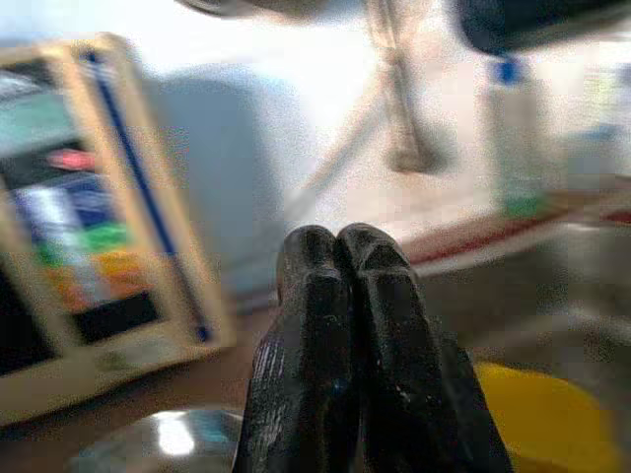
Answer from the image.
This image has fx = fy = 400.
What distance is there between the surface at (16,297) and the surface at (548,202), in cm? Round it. I'd say 60 cm.
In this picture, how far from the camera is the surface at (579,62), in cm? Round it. It's 54 cm away.
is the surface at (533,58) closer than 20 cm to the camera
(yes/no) no
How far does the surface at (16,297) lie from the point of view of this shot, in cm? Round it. Estimated at 30 cm.
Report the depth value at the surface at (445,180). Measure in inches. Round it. Roughly 21 in.
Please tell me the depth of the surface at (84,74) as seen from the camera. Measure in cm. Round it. Around 28 cm.
